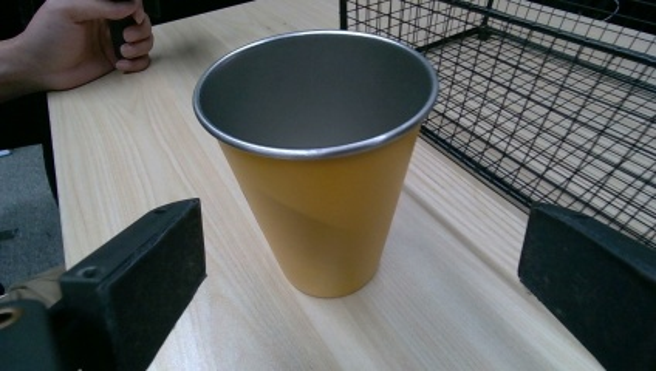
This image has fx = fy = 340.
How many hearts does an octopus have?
Three hearts

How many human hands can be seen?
There is one hand in view.

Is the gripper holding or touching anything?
No, its jaws are open and not holding anything.

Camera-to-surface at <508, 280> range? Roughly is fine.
183mm

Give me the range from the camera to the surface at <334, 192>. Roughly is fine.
109mm

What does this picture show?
A yellow metal cup stands on a light wooden table between two dark gripper jaws, with a black wire basket behind it and a person's hand at the upper left.

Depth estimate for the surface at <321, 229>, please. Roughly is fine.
126mm

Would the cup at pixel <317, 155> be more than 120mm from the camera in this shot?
nope

